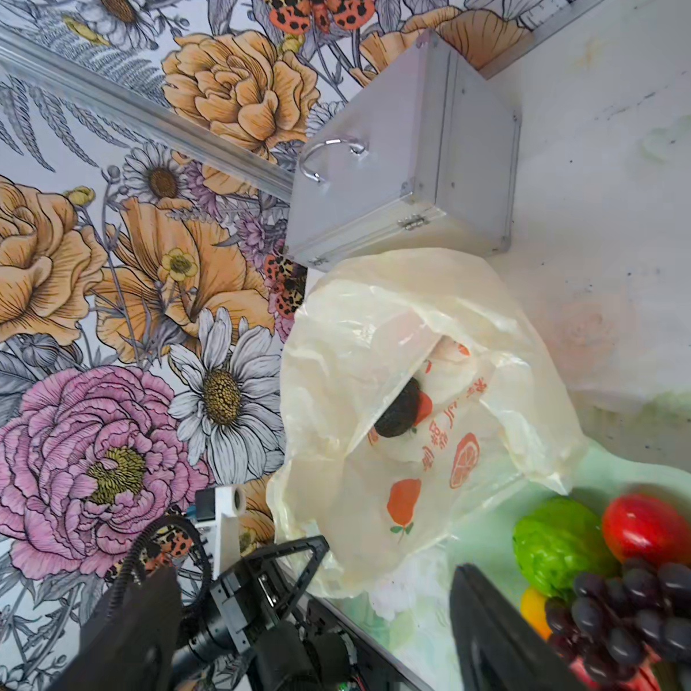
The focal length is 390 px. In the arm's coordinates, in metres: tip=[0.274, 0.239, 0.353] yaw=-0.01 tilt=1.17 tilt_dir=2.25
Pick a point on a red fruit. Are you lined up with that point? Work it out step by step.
Red fruit: at (645, 531)
Spot straight below the gripper: (679, 533)
Gap right in the picture ≈ -0.013 m
Gap up in the picture ≈ 0.002 m
Picture right, in the arm's axes = (cos(yaw), sin(yaw)) = (cos(-0.01), sin(-0.01)) = (1.000, -0.010)
Picture up, in the arm's axes = (-sin(yaw), cos(yaw)) = (0.010, 1.000)
Move = gap right × picture right + gap up × picture up = -0.013 × (1.000, -0.010) + 0.002 × (0.010, 1.000) = (-0.013, 0.002) m
New position = tip + move = (0.274, 0.239) + (-0.013, 0.002) = (0.261, 0.241) m
Distance to move = √((-0.013)² + 0.002²) = 0.013 m
Lined up (within 0.02 m)? 0.013 < 0.02, so yes
